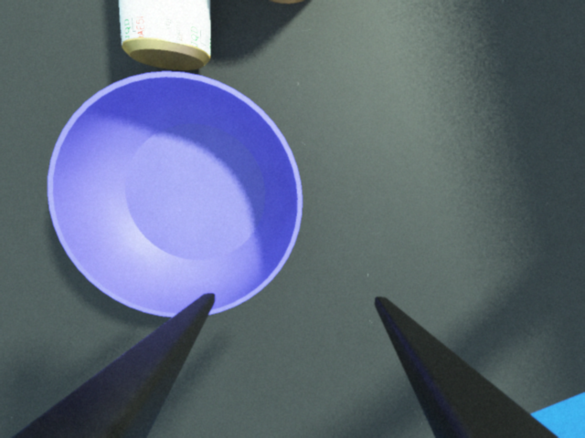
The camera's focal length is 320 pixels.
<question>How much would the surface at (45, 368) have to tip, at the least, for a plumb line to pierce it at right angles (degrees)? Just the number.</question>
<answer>0</answer>
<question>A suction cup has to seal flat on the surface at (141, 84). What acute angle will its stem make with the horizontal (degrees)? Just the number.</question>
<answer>4</answer>
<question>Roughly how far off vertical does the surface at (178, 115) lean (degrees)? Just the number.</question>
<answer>47</answer>
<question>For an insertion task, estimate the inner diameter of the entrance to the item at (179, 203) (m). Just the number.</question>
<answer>0.148</answer>
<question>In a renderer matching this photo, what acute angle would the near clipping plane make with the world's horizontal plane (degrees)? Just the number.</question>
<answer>12</answer>
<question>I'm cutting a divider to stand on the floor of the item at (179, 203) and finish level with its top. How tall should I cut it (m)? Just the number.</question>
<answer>0.048</answer>
